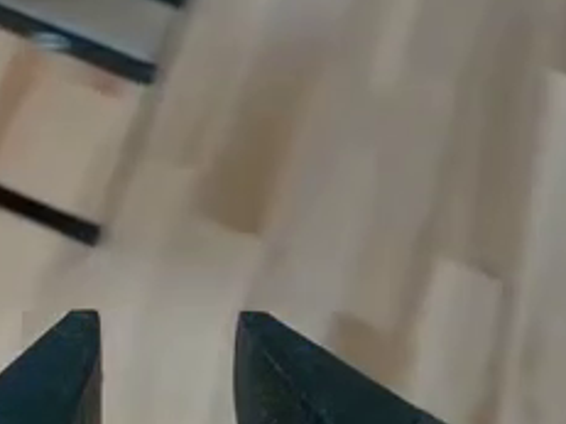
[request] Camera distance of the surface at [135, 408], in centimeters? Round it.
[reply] 35 cm.
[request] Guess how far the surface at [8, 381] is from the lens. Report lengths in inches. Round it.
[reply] 3 in.
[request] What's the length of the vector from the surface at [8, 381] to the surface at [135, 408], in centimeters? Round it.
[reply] 28 cm.
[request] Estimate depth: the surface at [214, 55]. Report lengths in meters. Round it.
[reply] 0.43 m.
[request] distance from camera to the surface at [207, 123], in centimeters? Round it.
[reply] 42 cm.
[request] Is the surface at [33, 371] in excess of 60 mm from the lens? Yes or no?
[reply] Yes.
